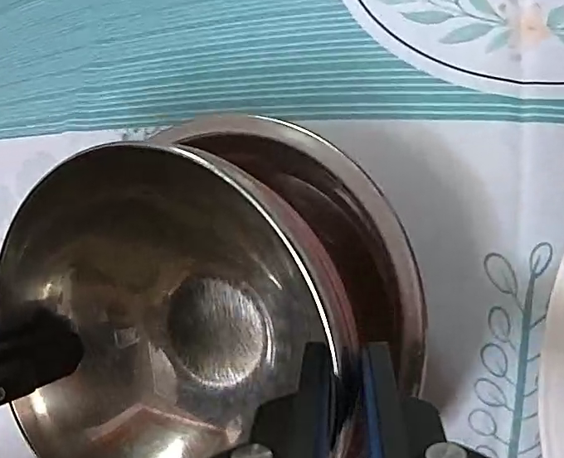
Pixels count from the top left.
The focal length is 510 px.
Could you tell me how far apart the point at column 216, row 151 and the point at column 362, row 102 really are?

0.074m

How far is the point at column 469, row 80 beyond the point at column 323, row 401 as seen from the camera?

0.097m

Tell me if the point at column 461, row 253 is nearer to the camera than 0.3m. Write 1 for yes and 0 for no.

1

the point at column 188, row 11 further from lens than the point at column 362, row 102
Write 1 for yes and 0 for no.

1

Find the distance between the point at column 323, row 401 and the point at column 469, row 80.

0.152m

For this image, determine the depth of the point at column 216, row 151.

0.171m

